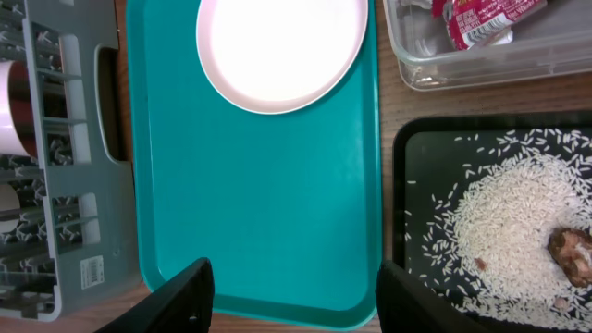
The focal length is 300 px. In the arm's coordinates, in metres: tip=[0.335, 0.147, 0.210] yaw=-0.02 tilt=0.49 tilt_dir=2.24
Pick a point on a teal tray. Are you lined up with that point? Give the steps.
Teal tray: pixel (257, 184)
Spot straight below the gripper: (364, 190)
Offset right in the picture ≈ -0.117 m
Offset up in the picture ≈ 0.000 m
Picture right, in the arm's axes = (cos(yaw), sin(yaw)) = (cos(-0.02), sin(-0.02)) = (1.000, -0.020)
Picture up, in the arm's axes = (-sin(yaw), cos(yaw)) = (0.020, 1.000)
Move = offset right * picture right + offset up * picture up = -0.117 * (1.000, -0.020) + 0.000 * (0.020, 1.000) = (-0.117, 0.002) m
New position = tip + move = (0.335, 0.147) + (-0.117, 0.002) = (0.218, 0.149) m
Distance to move = sqrt((-0.117)^2 + 0.002^2) = 0.117 m
Lined up (within 0.02 m)? 0.117 >= 0.02, so no
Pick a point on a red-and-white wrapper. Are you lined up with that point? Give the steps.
Red-and-white wrapper: pixel (479, 18)
Spot straight below the gripper: (364, 190)
Offset right in the picture ≈ 0.085 m
Offset up in the picture ≈ 0.136 m
Picture right, in the arm's axes = (cos(yaw), sin(yaw)) = (cos(-0.02), sin(-0.02)) = (1.000, -0.020)
Picture up, in the arm's axes = (-sin(yaw), cos(yaw)) = (0.020, 1.000)
Move = offset right * picture right + offset up * picture up = 0.085 * (1.000, -0.020) + 0.136 * (0.020, 1.000) = (0.088, 0.134) m
New position = tip + move = (0.335, 0.147) + (0.088, 0.134) = (0.423, 0.281) m
Distance to move = sqrt(0.088^2 + 0.134^2) = 0.160 m
Lined up (within 0.02 m)? 0.160 >= 0.02, so no
